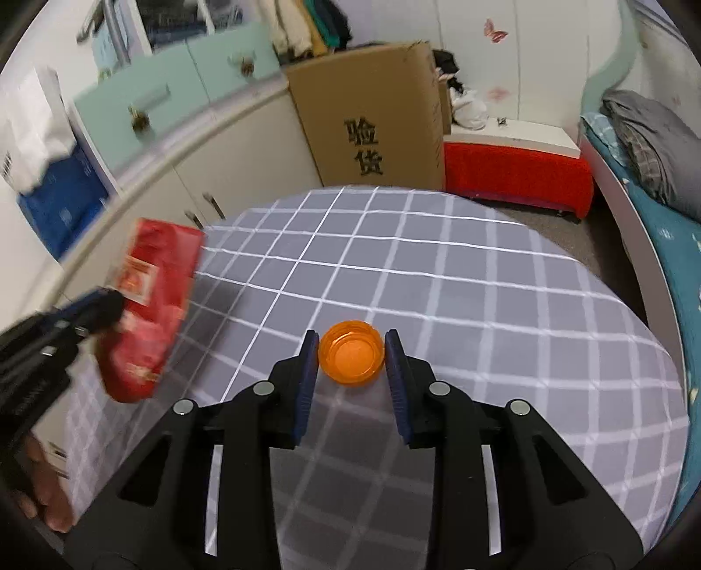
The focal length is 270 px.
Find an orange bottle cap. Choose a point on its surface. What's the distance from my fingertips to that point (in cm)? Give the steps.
Where the fingertips would meet: pixel (354, 344), depth ≈ 12.9 cm
Orange bottle cap: pixel (352, 358), depth ≈ 11.9 cm
Ahead = object depth - fingertip depth = 11.9 - 12.9 = -1.0 cm
Right of the fingertips ≈ -0.1 cm
Down from the fingertips ≈ 0.4 cm
Total distance = √(ahead² + right² + down²) = √((-1.0)² + (-0.1)² + 0.4²) = 1.1 cm
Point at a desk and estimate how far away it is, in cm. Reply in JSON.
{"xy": [438, 272], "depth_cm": 18.4}
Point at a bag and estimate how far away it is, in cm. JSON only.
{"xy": [151, 307], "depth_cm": 12.8}
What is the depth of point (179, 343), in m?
0.195
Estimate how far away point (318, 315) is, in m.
0.184
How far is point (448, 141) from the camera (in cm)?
107.5
